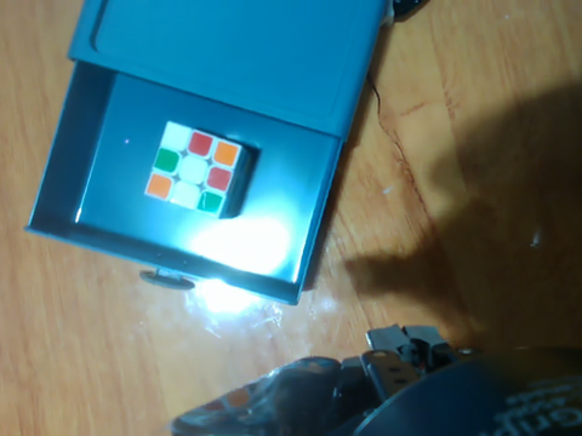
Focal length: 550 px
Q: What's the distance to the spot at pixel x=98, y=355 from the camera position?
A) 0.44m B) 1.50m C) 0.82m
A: A) 0.44m
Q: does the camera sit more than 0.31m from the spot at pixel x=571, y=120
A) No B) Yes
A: B) Yes
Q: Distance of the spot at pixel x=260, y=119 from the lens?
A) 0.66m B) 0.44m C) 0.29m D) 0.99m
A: B) 0.44m
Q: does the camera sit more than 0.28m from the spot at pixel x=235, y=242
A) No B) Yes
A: B) Yes
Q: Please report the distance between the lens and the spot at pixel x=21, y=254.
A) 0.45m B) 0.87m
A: A) 0.45m
